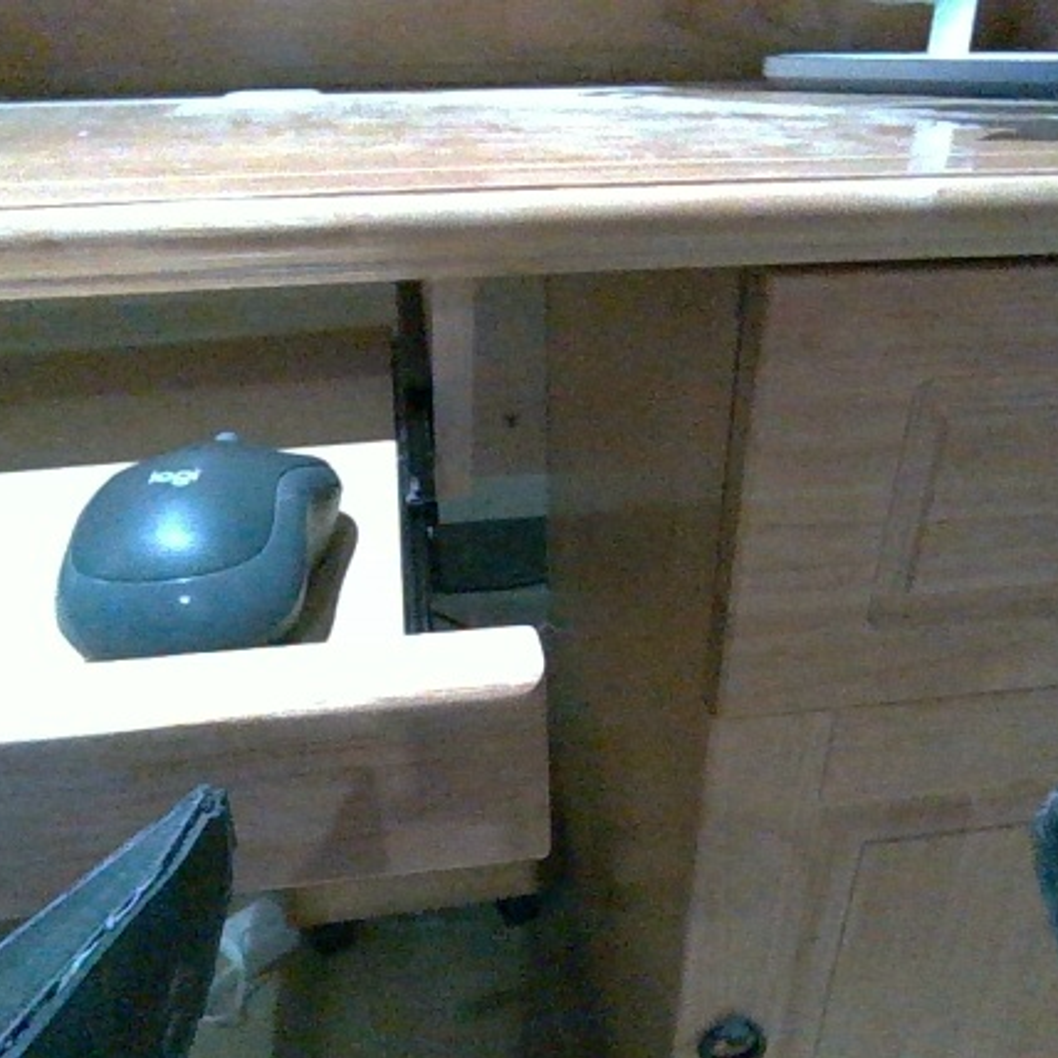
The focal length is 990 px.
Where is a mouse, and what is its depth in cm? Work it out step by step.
Position in the image: (198, 545)
Endpoints: (66, 556), (332, 532)
Span in the image = sqrt((332 - 66)**2 + (556 - 532)**2) = 267 px
Actual span ~ 6.0 cm
Distance = focal length * actual span / span in the image = 990 * 6.0 / 267 = 22.2 cm
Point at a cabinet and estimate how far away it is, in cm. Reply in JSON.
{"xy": [990, 720], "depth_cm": 46.8}
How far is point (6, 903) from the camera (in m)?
0.186
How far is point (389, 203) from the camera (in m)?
0.300
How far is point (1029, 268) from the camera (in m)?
0.346
